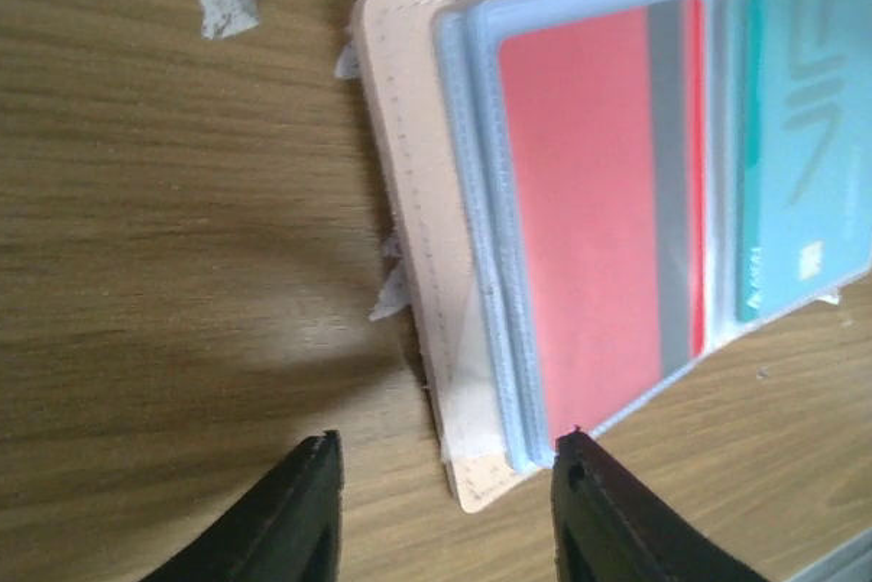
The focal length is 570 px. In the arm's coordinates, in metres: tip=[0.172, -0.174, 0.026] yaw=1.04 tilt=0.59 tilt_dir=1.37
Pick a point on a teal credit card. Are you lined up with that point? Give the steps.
Teal credit card: at (825, 25)
Going straight down, the gripper lands at: (393, 420)
Error right in the image: about 0.110 m
Error up in the image: about 0.077 m
Image right, in the arm's axes = (cos(yaw), sin(yaw)) = (cos(1.04), sin(1.04)) = (0.506, 0.862)
Image up, in the arm's axes = (-sin(yaw), cos(yaw)) = (-0.862, 0.506)
Move = error right * image right + error up * image up = 0.110 * (0.506, 0.862) + 0.077 * (-0.862, 0.506) = (-0.011, 0.134) m
Target = tip + move = (0.172, -0.174) + (-0.011, 0.134) = (0.161, -0.040) m
Length of the move = sqrt((-0.011)^2 + 0.134^2) = 0.134 m
Lined up (within 0.02 m)? 0.134 >= 0.02, so no
